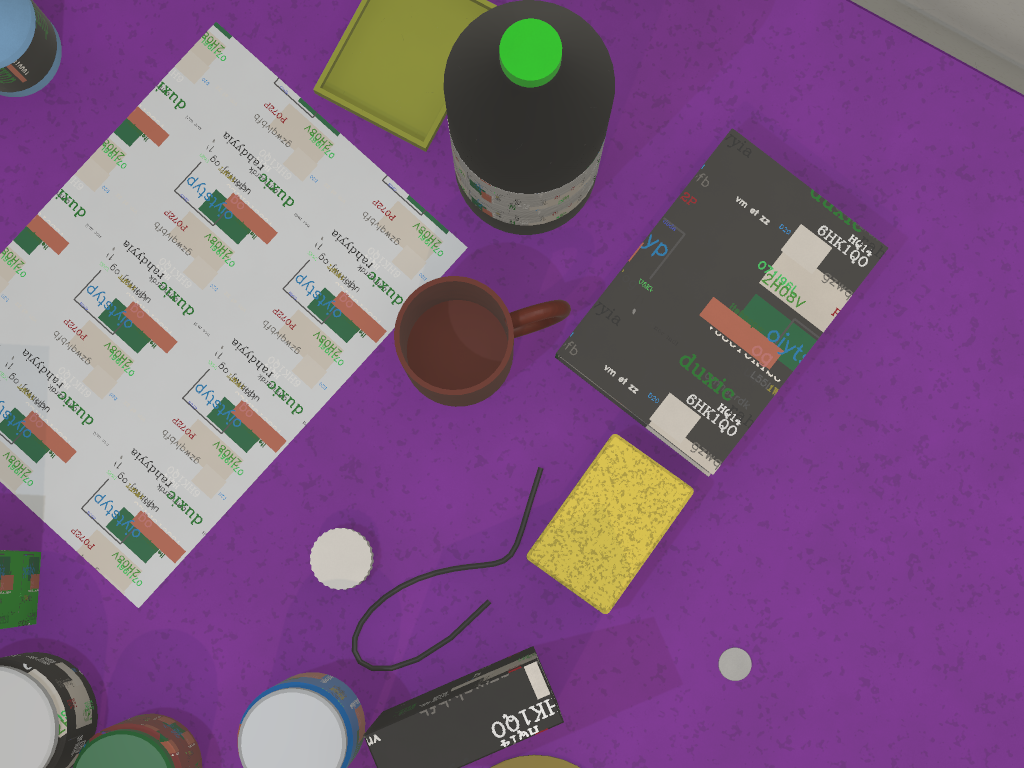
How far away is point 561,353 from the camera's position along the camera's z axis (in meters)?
1.333

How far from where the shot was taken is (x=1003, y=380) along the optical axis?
4.474 ft

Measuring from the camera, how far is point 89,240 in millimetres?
1369

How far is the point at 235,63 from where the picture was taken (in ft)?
4.521

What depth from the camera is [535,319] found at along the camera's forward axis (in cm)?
128.2

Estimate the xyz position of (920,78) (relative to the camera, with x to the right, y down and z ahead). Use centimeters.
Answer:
(25.2, -18.9, 137.8)

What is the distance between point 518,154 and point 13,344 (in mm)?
399

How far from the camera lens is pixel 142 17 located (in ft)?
4.529

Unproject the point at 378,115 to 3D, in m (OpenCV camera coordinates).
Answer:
(-0.082, -0.165, 1.373)

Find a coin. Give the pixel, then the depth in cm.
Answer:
[735,664], 134.8 cm

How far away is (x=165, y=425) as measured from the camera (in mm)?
1361

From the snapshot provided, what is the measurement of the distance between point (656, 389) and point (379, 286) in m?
0.182

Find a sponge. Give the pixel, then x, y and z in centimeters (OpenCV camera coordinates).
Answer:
[610,524], at (5.8, 8.3, 132.0)

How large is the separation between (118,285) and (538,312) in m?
0.271

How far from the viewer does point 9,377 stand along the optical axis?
1.363 meters

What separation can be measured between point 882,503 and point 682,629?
0.472ft
